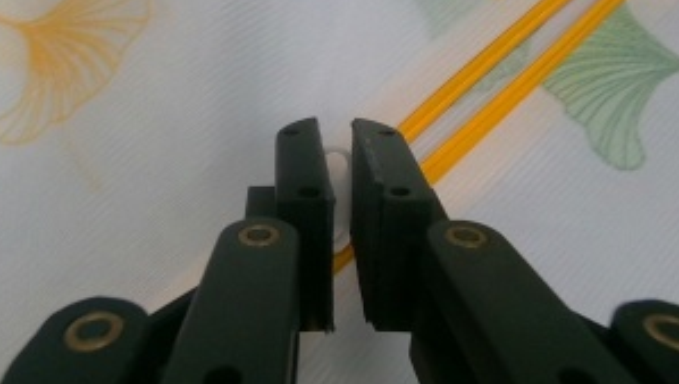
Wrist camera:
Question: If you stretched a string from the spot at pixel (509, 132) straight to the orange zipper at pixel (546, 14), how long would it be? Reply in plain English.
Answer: The orange zipper at pixel (546, 14) lies at a distance from the spot at pixel (509, 132) of about 3.6 centimeters.

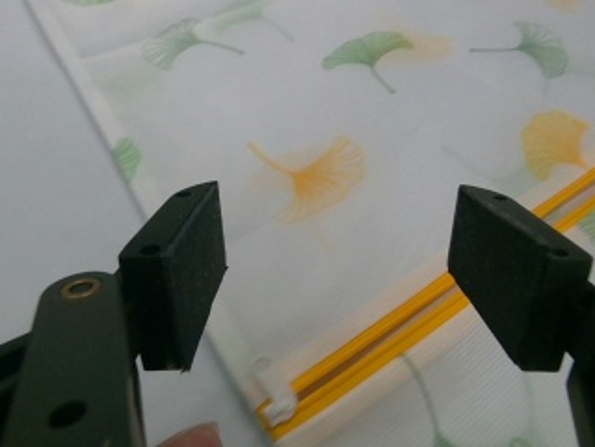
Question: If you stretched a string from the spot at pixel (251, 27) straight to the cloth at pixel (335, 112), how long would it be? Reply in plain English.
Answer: The cloth at pixel (335, 112) lies at a distance from the spot at pixel (251, 27) of about 9.9 centimeters.

